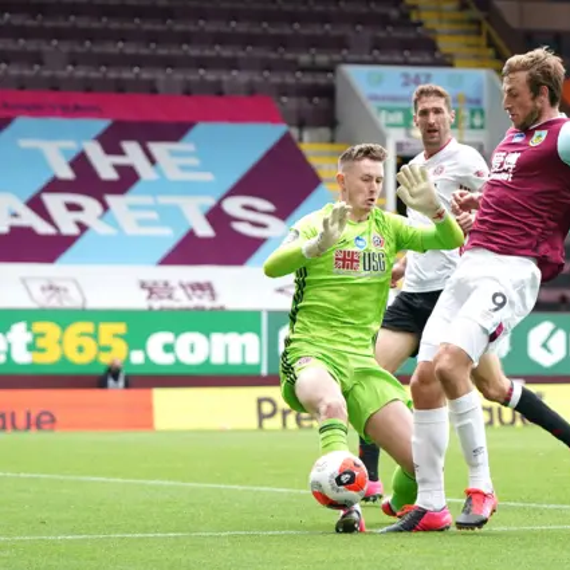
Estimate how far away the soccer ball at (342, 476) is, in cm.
1575.8
